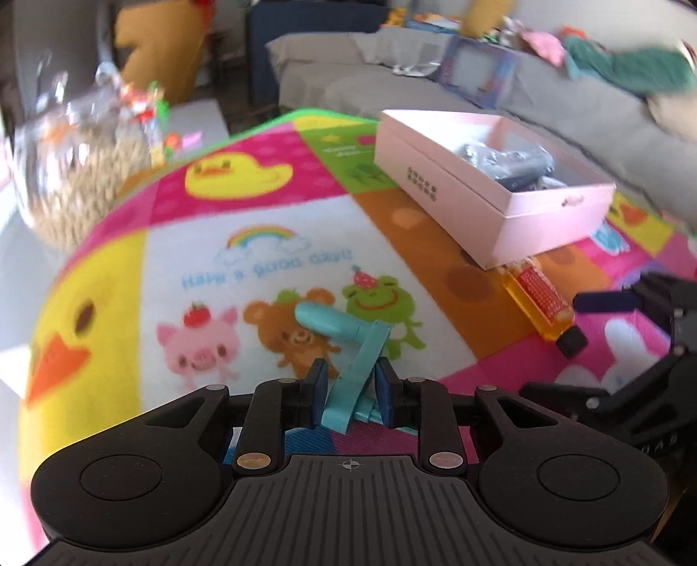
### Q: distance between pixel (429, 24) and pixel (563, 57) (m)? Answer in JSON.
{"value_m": 0.902}

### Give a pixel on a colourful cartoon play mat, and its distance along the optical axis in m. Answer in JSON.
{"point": [174, 218], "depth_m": 0.266}

